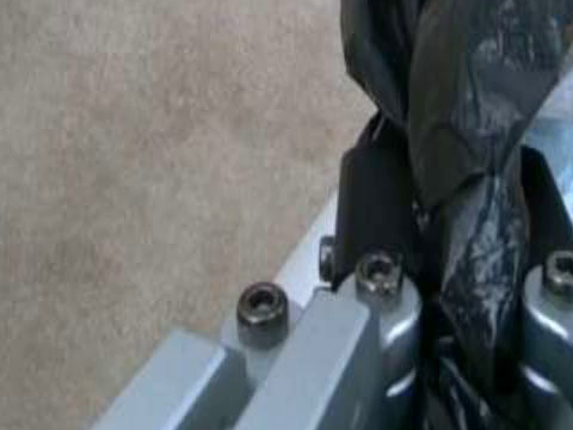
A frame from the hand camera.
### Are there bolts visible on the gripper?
Yes, several socket-head bolts are visible.

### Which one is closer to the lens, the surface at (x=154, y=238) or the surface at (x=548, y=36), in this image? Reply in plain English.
The surface at (x=548, y=36) is closer to the camera.

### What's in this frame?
A metal gripper with black pads is holding a crumpled piece of shiny black plastic over a beige, mottled surface.

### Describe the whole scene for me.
Shiny black plastic hangs bunched up between the black pads of a gray metal gripper, on the right side of the view. Several socket-head bolts show on the gripper's joints. The background is mostly a beige, mottled surface, with a pale strip running behind the gripper.

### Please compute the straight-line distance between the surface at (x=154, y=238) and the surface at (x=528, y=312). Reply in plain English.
The distance is about 45.9 cm.

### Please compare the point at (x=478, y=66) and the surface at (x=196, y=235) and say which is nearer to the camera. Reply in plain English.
The closer one is the point at (x=478, y=66).

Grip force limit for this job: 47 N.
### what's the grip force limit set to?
The grip force limit is 47 N.

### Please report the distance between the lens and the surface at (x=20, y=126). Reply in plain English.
It's 50.8 cm away.

